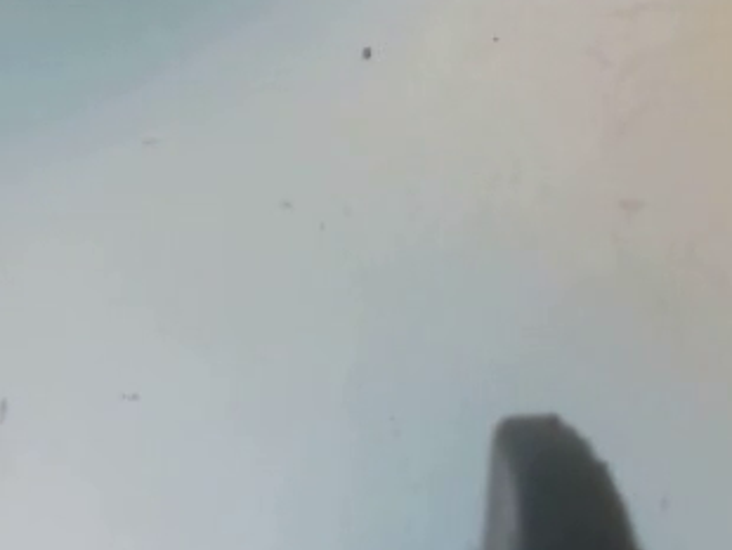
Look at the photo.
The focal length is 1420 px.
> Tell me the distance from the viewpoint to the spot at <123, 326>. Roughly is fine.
around 419 millimeters
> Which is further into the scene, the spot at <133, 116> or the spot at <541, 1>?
the spot at <133, 116>
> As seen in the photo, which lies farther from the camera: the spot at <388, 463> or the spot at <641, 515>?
the spot at <388, 463>
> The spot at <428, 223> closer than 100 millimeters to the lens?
no
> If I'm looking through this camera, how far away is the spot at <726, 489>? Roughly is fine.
around 275 millimeters
